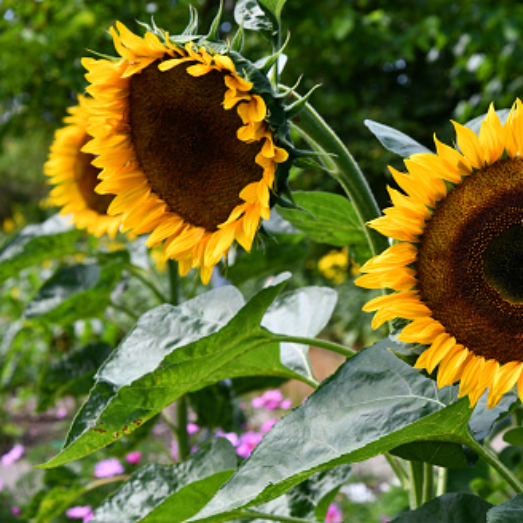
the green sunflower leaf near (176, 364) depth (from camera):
83.6 centimetres.
